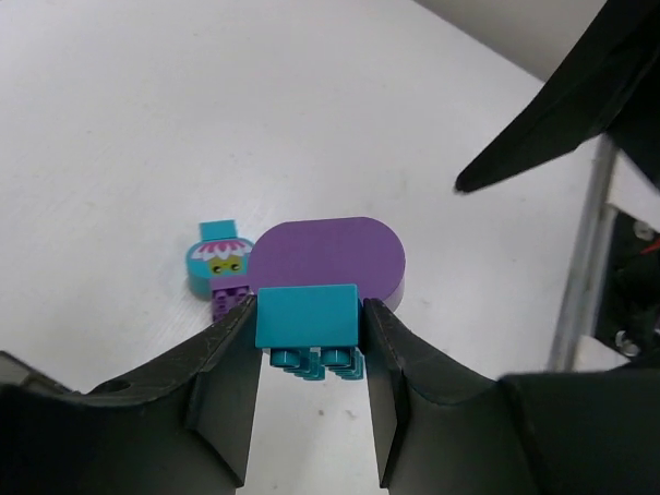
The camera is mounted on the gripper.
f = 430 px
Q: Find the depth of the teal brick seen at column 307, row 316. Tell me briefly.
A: Roughly 12.7 centimeters from the viewpoint.
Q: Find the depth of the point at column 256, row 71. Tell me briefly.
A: Roughly 49.7 centimeters from the viewpoint.
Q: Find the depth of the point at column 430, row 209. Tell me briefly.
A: Roughly 49.2 centimeters from the viewpoint.
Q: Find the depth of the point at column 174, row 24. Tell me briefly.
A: Roughly 49.0 centimeters from the viewpoint.
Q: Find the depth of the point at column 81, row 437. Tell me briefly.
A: Roughly 4.6 centimeters from the viewpoint.
